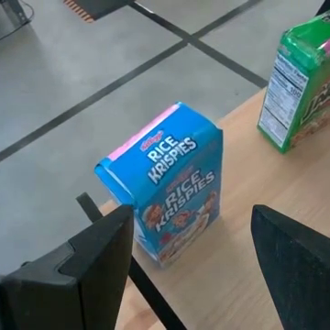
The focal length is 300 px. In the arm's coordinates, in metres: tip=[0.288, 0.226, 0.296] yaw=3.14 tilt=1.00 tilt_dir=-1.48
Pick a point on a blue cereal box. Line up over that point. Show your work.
Blue cereal box: pixel (166, 187)
Where the gripper would land: (211, 309)
Error right in the picture ≈ -0.018 m
Error up in the picture ≈ 0.042 m
Picture right, in the arm's axes = (cos(yaw), sin(yaw)) = (cos(3.14), sin(3.14)) = (-1.000, 0.002)
Picture up, in the arm's axes = (-sin(yaw), cos(yaw)) = (-0.002, -1.000)
Move = error right · picture right + error up · picture up = -0.018 · (-1.000, 0.002) + 0.042 · (-0.002, -1.000) = (0.018, -0.042) m
Target = tip + move = (0.288, 0.226) + (0.018, -0.042) = (0.306, 0.184) m
Length of the move = √(0.018² + (-0.042)²) = 0.046 m
Lined up before the move (within 0.02 m)? 0.046 ≥ 0.02, so no
